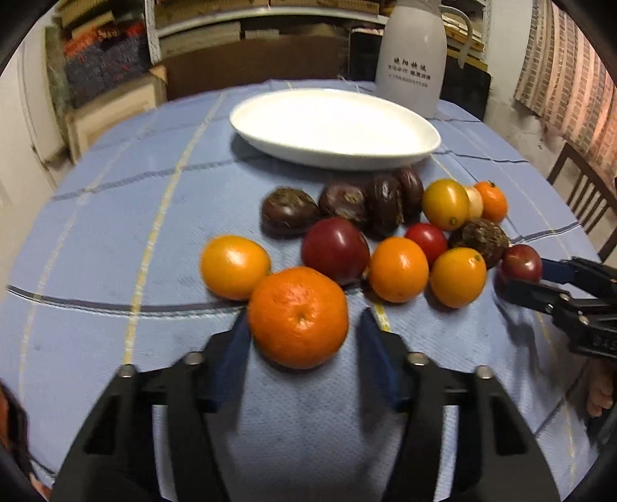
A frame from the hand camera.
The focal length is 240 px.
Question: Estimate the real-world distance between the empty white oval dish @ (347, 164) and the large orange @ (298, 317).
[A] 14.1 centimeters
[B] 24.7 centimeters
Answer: A

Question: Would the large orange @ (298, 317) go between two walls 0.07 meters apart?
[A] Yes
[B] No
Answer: A

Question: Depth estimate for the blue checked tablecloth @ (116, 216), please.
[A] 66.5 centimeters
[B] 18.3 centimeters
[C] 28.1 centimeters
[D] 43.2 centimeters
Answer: B

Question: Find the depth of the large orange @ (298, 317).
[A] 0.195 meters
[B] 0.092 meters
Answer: B

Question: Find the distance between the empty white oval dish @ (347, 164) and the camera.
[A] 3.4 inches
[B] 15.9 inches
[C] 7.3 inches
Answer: C

